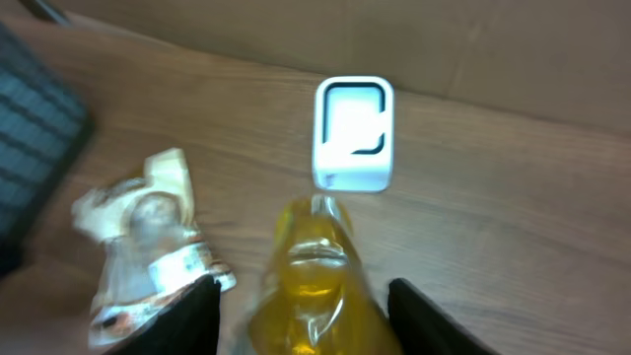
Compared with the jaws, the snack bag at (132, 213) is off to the left.
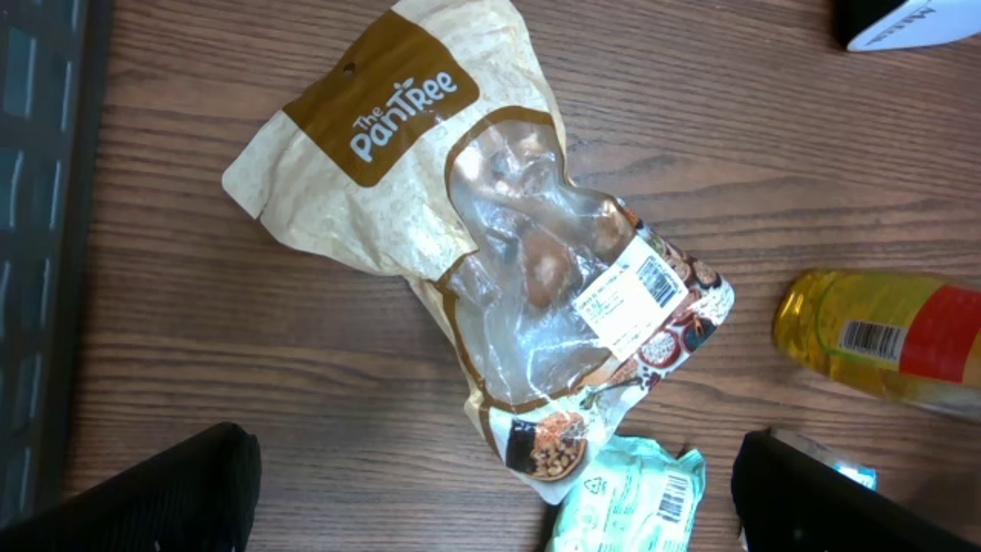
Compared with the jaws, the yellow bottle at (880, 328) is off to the right.
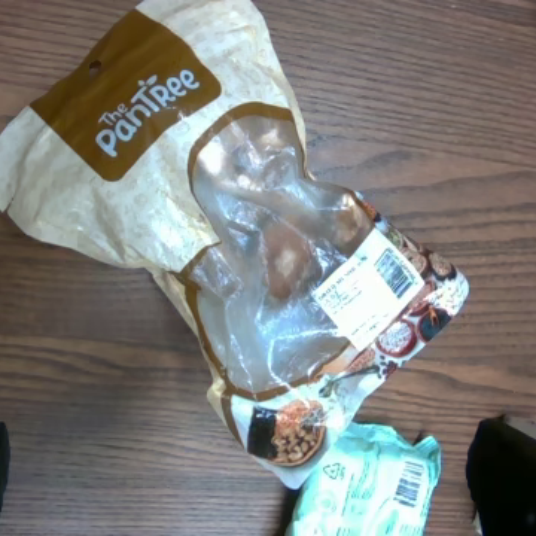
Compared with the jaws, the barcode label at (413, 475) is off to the right.
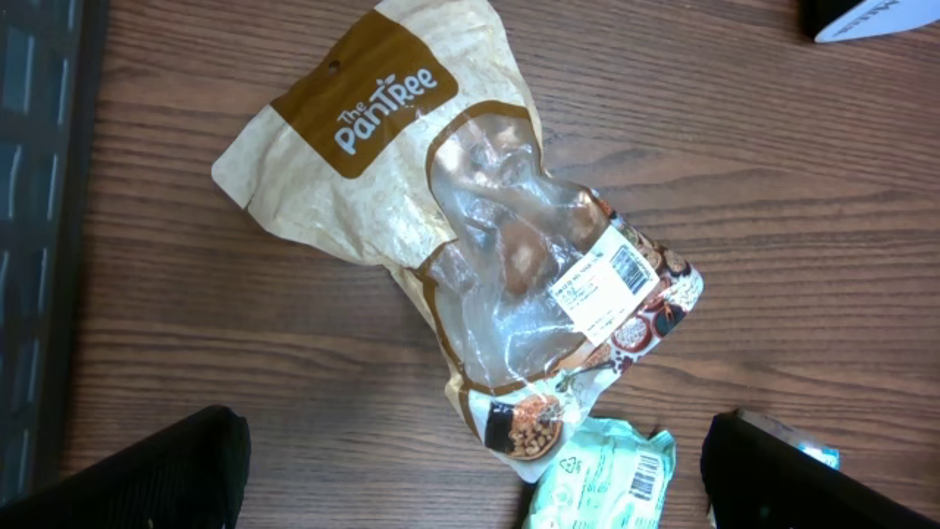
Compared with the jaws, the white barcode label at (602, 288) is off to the right.
